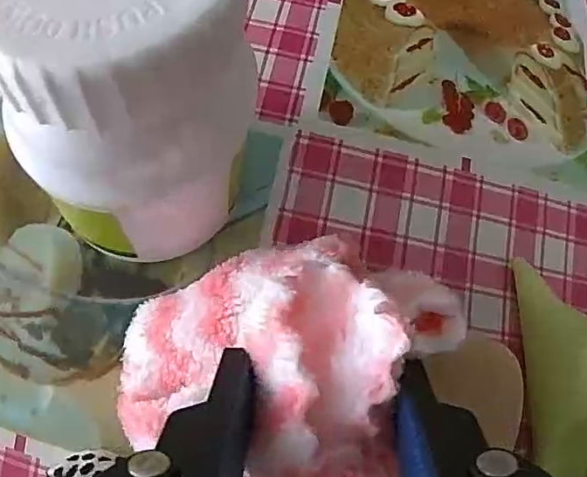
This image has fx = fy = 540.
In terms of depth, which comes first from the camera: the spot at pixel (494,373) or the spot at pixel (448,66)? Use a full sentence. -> Between the spot at pixel (494,373) and the spot at pixel (448,66), the lens is nearest to the spot at pixel (494,373).
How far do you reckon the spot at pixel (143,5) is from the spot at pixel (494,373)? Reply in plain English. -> Straight-line distance, the spot at pixel (143,5) to the spot at pixel (494,373): 13.2 cm.
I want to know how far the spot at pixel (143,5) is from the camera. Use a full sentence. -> From the lens, the spot at pixel (143,5) is about 7.1 cm away.
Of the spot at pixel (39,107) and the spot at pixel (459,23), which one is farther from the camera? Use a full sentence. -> Of the spot at pixel (459,23) and the spot at pixel (39,107), the one with the larger depth is the spot at pixel (459,23).
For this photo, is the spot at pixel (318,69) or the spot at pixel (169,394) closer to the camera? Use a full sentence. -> For the spot at pixel (318,69) versus the spot at pixel (169,394), closer to the camera is the spot at pixel (169,394).
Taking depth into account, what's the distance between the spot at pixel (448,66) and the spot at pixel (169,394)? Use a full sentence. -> From the spot at pixel (448,66) to the spot at pixel (169,394) it is 15.7 cm.
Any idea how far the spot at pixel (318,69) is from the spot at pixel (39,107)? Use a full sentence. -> The spot at pixel (318,69) and the spot at pixel (39,107) are 12.9 cm apart.
